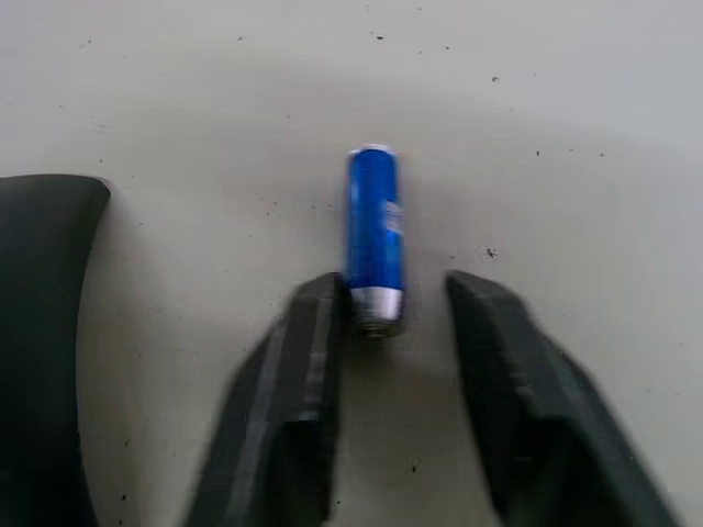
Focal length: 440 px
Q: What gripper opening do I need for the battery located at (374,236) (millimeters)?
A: 13mm
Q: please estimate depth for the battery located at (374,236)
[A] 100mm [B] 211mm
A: A
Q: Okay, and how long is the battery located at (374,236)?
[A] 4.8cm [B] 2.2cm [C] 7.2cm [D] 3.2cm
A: A
